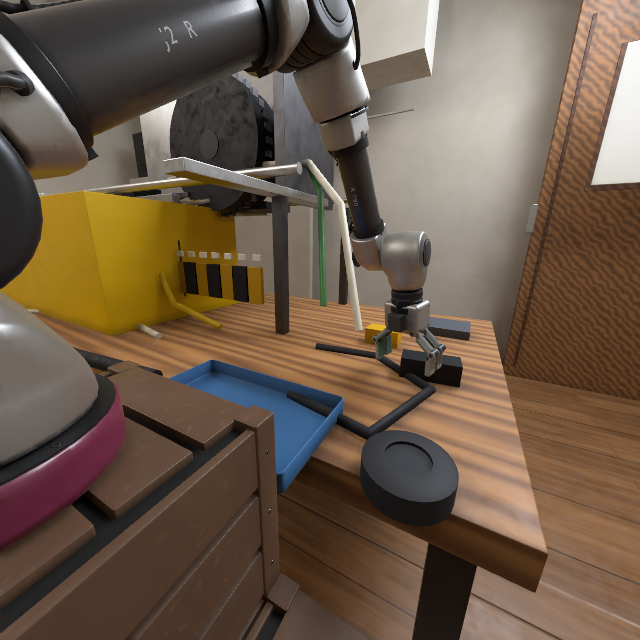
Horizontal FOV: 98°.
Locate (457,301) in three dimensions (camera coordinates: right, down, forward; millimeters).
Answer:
(1261, -170, 2546)

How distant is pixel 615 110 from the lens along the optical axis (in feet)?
4.789

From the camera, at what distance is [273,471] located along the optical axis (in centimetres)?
29.9

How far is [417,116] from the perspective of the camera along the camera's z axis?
235.0cm

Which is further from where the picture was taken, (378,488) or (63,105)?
(378,488)

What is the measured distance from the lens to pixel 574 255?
1885mm

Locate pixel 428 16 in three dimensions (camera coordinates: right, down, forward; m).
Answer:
(0.661, -1.849, 1.692)

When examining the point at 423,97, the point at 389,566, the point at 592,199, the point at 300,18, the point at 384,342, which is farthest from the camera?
the point at 423,97

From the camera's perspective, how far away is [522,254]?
2241mm

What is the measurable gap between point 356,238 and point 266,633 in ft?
1.883

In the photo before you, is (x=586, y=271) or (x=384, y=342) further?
(x=586, y=271)

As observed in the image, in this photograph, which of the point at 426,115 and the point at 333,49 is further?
the point at 426,115

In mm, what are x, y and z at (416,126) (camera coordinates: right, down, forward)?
(824, -1652, 2371)

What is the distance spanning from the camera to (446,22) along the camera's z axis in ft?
6.955

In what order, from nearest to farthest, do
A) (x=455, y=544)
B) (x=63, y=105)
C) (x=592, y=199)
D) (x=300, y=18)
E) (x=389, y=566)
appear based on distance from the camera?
1. (x=63, y=105)
2. (x=300, y=18)
3. (x=455, y=544)
4. (x=389, y=566)
5. (x=592, y=199)

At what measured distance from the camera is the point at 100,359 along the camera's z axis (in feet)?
2.203

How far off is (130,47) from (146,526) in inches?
12.87

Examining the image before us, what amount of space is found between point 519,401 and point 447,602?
189.1 cm

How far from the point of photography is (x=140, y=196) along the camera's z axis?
1084mm

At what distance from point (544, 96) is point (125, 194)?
2.751m

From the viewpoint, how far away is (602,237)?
180.1cm

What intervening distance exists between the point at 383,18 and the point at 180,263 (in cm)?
208.9

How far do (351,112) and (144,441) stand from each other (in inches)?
19.00
